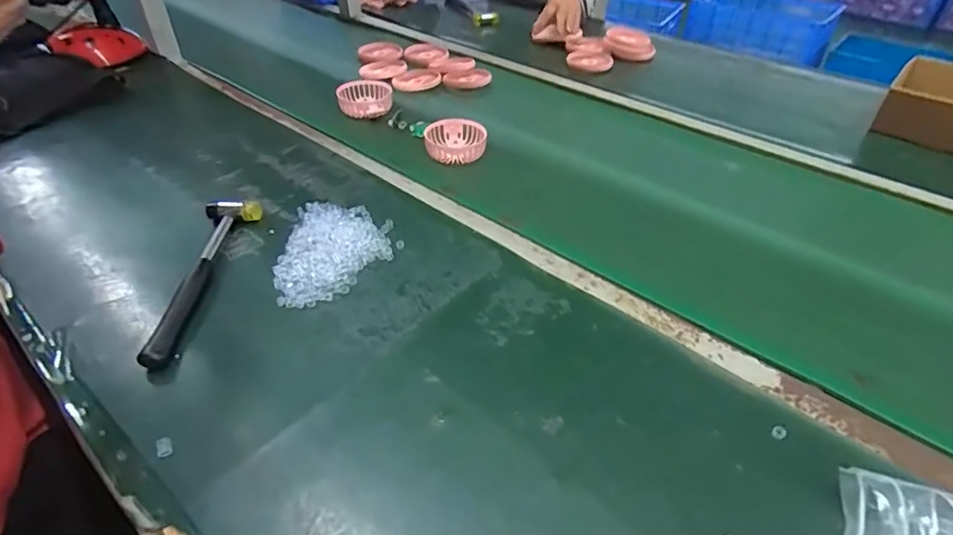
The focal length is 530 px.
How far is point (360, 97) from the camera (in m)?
0.862
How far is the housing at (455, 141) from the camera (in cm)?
77.8
